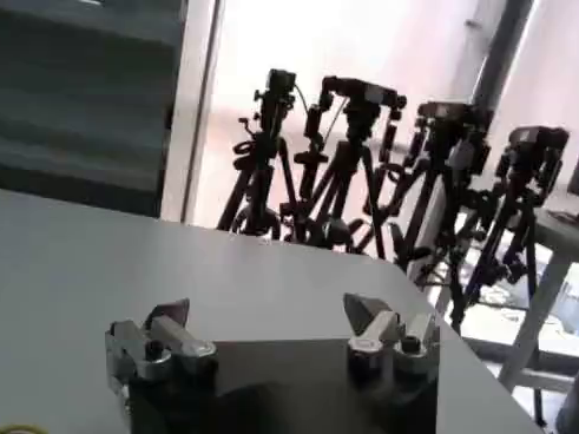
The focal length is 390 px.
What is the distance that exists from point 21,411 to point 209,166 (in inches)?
51.34

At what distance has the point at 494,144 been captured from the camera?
5.497ft

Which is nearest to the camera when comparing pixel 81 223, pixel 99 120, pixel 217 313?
pixel 217 313

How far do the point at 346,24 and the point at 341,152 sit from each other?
60.6cm

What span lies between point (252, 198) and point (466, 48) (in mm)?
1122

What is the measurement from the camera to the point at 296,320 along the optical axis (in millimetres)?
364

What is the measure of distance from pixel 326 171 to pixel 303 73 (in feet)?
1.70

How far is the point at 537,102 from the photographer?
5.374 feet

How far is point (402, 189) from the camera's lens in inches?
52.49

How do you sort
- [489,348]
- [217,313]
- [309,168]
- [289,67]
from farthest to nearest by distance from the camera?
[489,348]
[289,67]
[309,168]
[217,313]

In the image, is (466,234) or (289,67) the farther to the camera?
(289,67)

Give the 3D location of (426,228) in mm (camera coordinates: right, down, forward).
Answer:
(431, 36, 1272)

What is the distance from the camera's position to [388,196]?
4.690 ft

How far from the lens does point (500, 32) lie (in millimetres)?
1550

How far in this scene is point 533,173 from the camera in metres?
1.23

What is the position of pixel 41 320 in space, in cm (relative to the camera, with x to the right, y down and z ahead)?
(-18.4, 7.6, 27.4)

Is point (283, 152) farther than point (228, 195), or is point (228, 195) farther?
point (228, 195)

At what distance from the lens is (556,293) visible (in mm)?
1238

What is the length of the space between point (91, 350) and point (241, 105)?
4.293 feet

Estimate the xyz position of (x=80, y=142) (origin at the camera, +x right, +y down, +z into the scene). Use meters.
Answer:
(-0.656, -0.235, 1.182)

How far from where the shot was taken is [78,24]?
884mm

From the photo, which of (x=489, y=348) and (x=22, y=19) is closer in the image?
(x=22, y=19)

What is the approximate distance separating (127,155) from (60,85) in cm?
36.3
